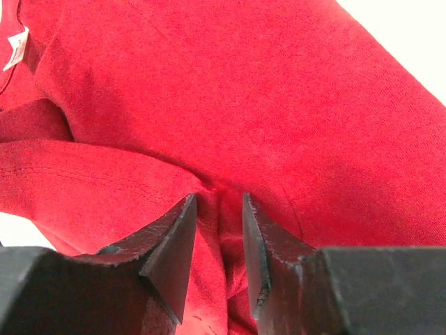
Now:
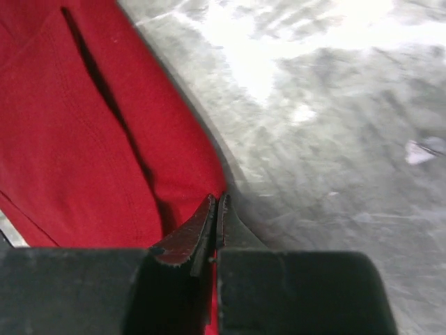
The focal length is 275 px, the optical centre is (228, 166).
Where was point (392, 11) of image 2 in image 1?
out of view
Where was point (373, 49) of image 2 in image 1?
out of view
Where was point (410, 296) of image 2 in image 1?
out of view
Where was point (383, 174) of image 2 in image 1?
out of view
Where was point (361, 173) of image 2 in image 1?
out of view
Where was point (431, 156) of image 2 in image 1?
out of view
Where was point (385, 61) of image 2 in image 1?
out of view
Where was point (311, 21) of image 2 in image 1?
out of view
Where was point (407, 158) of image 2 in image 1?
out of view
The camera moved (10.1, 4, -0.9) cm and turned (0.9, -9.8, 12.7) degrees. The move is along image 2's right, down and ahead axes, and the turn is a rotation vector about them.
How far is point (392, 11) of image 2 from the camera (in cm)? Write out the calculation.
Match in image 1: out of view, so can't triangulate
Depth by eye: about 9.2 cm
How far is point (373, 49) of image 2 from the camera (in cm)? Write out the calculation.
Match in image 1: out of view, so can't triangulate
Depth by eye: about 9.8 cm
